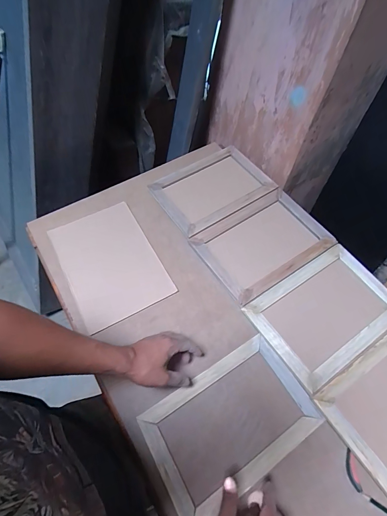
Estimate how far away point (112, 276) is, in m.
0.712
